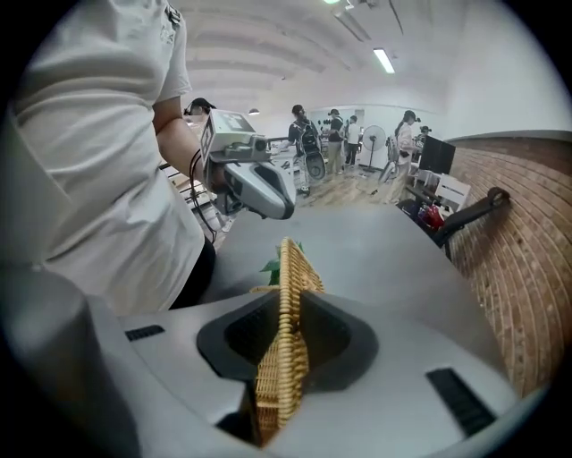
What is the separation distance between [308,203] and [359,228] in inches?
71.73

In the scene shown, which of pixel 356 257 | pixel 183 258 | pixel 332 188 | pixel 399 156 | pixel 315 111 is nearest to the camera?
pixel 183 258

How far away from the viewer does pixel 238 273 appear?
356mm

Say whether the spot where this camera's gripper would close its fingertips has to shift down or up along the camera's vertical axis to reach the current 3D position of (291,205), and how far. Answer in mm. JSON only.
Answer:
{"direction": "up", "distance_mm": 77}

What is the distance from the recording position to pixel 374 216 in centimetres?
53.7

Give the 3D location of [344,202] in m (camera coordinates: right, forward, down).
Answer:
(0.936, 2.219, -0.391)

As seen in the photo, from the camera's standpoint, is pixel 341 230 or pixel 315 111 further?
pixel 315 111

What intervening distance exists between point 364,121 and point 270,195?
202.94 inches

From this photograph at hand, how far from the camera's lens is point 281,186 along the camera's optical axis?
0.575 ft

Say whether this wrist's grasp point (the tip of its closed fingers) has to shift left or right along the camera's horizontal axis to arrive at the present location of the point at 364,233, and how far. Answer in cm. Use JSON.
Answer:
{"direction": "right", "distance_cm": 27.5}

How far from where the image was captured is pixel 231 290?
1.025 ft

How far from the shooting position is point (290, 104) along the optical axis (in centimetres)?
419.3

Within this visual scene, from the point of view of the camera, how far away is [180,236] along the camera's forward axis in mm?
298

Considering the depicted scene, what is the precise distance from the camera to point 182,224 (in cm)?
31.1

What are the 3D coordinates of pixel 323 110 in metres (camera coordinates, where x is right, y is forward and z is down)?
(1.215, 3.926, -4.132)

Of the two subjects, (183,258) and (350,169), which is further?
(350,169)

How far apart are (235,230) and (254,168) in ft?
1.30

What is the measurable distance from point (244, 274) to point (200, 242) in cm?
16.4

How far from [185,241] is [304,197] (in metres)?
2.31

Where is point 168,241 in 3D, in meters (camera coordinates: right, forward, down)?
(-0.289, 0.256, 0.040)

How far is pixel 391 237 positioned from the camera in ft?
1.38

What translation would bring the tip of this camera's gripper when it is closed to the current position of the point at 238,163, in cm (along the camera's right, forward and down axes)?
(-6.6, 6.6, -14.0)

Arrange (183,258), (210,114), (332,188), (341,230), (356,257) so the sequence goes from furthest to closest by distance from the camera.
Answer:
1. (332,188)
2. (341,230)
3. (356,257)
4. (183,258)
5. (210,114)

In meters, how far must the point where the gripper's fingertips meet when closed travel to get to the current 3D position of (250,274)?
0.28

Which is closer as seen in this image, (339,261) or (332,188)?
(339,261)

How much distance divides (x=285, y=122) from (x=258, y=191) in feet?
19.78

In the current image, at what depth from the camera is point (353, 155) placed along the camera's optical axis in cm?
389.5
